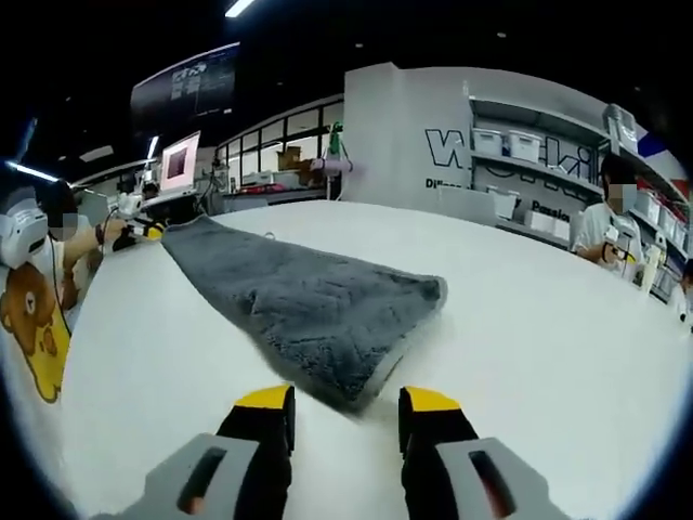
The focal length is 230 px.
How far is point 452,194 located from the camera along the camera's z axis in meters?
1.26

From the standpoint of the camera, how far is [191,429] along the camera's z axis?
9.0 centimetres

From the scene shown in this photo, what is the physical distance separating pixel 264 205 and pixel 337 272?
7.867 ft

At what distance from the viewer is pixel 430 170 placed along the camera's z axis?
2.34m

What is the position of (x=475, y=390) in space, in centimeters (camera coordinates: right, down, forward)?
(8.9, 7.8, 12.9)

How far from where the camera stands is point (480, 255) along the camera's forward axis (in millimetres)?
424

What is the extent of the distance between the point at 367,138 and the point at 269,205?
4.890 ft

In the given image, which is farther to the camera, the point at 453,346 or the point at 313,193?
the point at 313,193

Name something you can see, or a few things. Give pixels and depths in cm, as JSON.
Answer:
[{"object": "bench", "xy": [541, 325], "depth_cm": 19.1}]

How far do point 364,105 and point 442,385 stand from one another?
10.448 ft

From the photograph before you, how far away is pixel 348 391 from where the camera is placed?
0.11 metres

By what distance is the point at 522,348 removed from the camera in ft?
0.53

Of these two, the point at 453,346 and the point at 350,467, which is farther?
the point at 453,346

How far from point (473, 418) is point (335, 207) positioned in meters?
0.99

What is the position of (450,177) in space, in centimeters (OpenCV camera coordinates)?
(116.5, -116.4, 223.2)

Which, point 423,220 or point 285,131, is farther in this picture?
point 285,131

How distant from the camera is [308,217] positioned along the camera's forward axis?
747 mm

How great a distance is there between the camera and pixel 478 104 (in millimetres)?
1363
